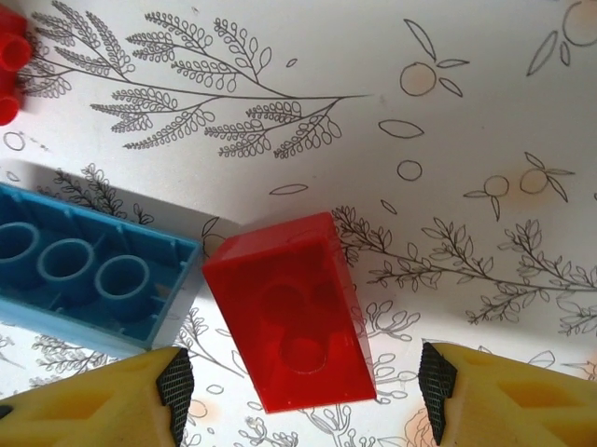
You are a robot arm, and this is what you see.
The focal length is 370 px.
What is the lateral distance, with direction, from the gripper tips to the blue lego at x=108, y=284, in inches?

left by 2.1 in

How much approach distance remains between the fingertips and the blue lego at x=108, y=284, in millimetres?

approximately 14 mm

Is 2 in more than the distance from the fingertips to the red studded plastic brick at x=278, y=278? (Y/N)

Y

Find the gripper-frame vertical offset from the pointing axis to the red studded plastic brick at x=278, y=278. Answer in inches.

up by 0.9 in

